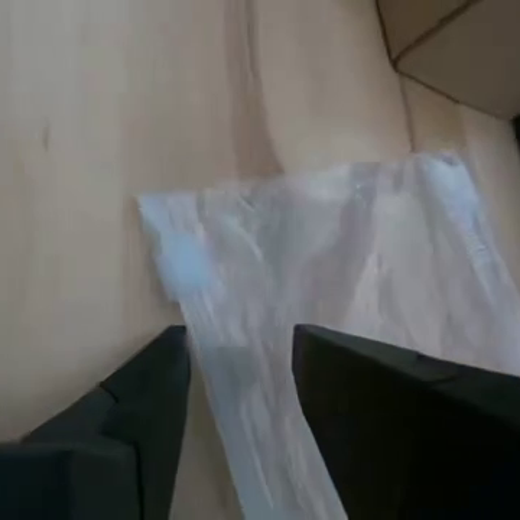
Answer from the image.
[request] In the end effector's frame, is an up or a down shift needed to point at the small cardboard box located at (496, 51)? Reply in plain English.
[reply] Go up.
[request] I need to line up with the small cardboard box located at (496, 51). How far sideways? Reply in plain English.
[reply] Something like 12.1 centimeters to the right.
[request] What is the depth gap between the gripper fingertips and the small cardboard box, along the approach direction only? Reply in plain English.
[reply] Still 12.7 centimeters.
